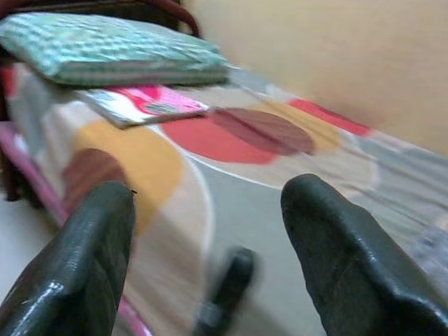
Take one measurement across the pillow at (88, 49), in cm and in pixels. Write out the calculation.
True size ≈ 65.4 cm
Endpoints: (1, 45), (224, 57)
Apparent size = √((224 − 1)² + (57 − 45)²) = 223 px
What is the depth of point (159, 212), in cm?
51.8
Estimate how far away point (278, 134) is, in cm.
83.2
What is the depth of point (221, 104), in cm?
92.5
